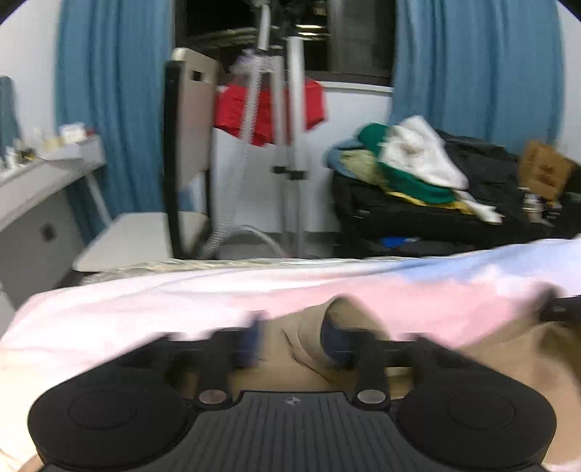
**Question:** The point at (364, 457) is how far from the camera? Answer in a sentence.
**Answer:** The photo places the point at (364, 457) at a depth of 4.2 centimeters.

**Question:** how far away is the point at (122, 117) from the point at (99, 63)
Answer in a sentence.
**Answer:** The Euclidean distance from the point at (99, 63) to the point at (122, 117) measures 44.0 centimeters.

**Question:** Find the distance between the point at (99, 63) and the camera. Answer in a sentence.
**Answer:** The point at (99, 63) has a depth from the camera of 100.2 centimeters.

